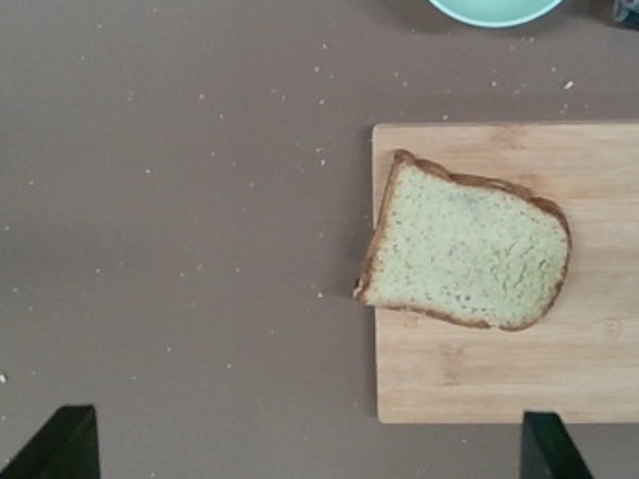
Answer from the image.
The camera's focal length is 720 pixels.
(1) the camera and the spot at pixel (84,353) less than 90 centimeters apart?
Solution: Yes
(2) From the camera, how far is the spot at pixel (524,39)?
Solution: 48.5 centimeters
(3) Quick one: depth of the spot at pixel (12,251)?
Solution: 57.6 centimeters
